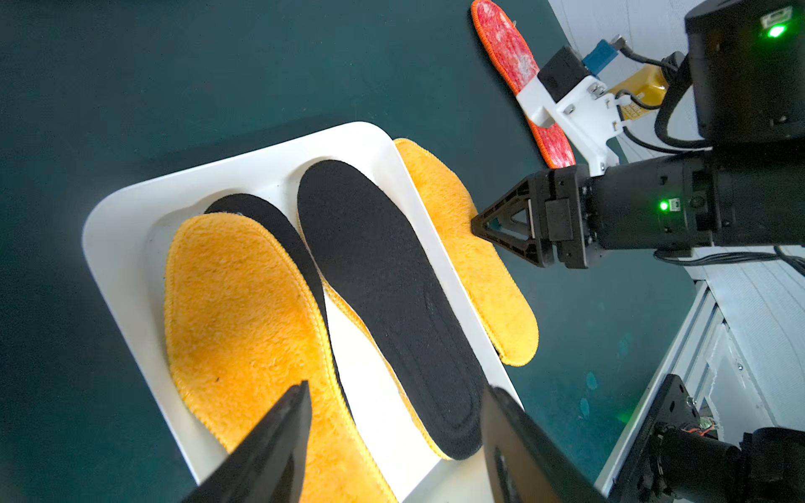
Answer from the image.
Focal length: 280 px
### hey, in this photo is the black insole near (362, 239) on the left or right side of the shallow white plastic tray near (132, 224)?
right

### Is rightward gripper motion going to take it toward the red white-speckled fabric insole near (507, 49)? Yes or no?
yes

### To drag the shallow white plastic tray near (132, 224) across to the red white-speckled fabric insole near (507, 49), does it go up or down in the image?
up

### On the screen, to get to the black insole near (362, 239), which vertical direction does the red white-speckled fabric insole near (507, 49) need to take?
down

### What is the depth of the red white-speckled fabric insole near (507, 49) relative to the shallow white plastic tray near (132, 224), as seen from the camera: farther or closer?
farther

